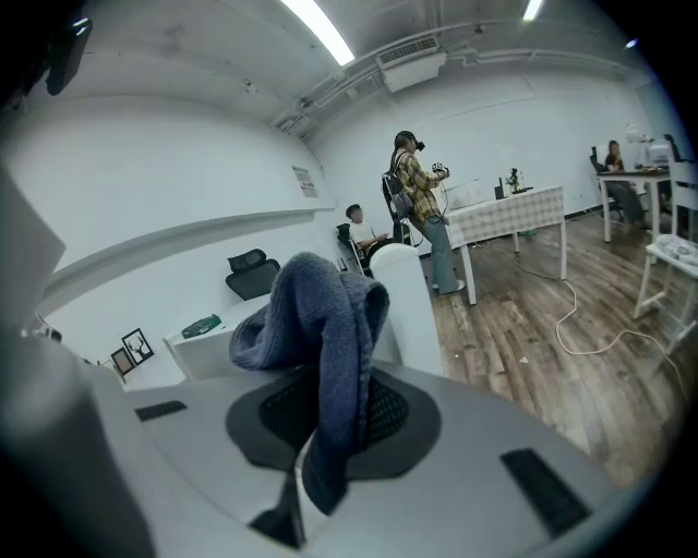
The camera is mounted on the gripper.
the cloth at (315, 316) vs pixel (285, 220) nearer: the cloth at (315, 316)
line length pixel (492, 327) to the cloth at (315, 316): 130.2 centimeters
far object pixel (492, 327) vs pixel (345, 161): pixel (345, 161)
